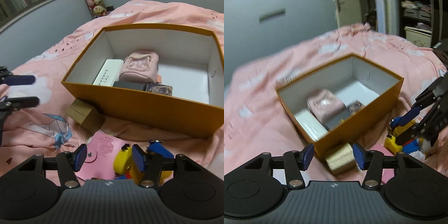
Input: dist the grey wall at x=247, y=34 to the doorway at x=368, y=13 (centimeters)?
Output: 427.1 centimetres
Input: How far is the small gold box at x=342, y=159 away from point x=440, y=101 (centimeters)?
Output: 20.5 centimetres
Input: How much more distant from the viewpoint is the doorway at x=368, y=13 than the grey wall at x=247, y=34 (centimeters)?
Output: 238.5 centimetres
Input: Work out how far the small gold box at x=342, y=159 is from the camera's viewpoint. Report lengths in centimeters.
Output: 24.1 centimetres
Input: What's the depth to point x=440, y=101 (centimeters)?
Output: 14.7 centimetres
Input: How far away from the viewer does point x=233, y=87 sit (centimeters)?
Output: 63.8 centimetres
